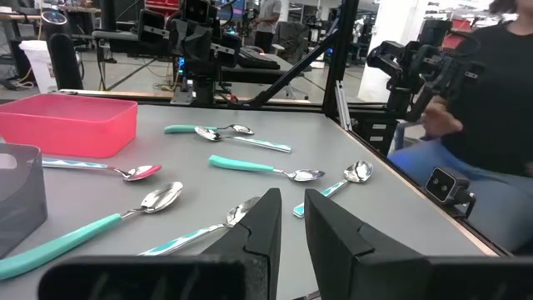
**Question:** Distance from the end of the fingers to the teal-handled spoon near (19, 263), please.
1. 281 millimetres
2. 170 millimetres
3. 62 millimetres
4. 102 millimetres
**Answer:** 1.

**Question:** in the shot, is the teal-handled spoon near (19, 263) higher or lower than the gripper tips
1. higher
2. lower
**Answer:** 2.

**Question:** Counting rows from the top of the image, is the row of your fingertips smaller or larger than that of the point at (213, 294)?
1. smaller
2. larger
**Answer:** 1.

